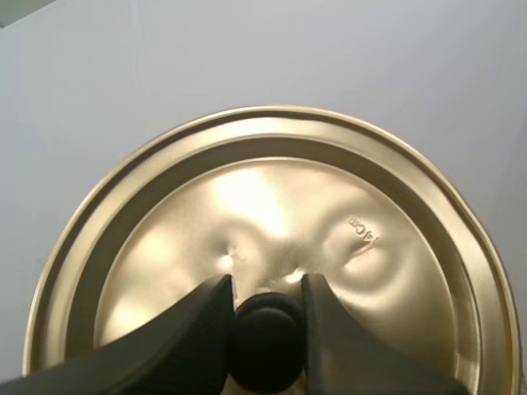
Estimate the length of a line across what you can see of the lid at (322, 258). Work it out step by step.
True size ≈ 16.2 cm
Opposite edges: (67, 228), (507, 281)
Size in pixels = √((507 − 67)² + (281 − 228)²) = 443 px
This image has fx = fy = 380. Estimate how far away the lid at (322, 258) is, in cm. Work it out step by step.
Distance = focal length × true size / size in pixels = 380 × 16.2 / 443 = 13.9 cm
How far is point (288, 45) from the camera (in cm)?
42.9
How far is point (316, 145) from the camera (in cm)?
14.6
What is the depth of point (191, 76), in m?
0.426
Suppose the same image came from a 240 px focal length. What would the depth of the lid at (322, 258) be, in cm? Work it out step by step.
Distance = focal length × true size / size in pixels = 240 × 16.2 / 443 = 8.8 cm
